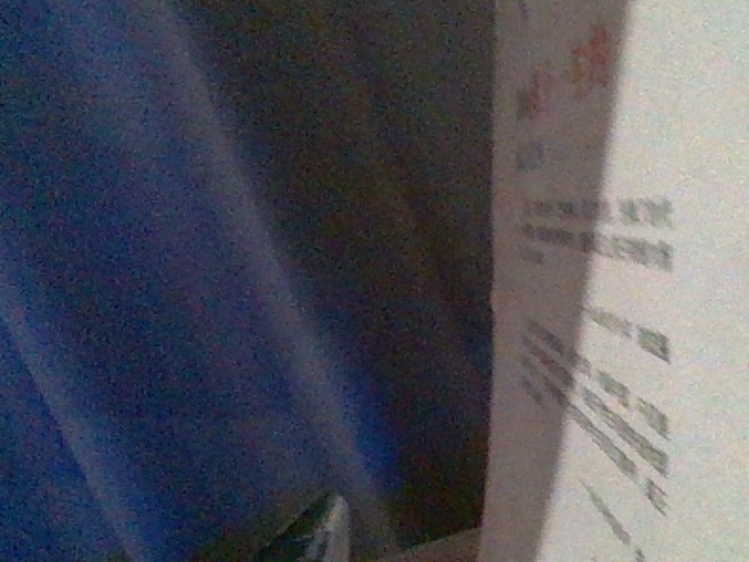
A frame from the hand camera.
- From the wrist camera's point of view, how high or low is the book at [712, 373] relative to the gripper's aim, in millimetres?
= 34 up
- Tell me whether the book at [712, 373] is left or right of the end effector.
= right
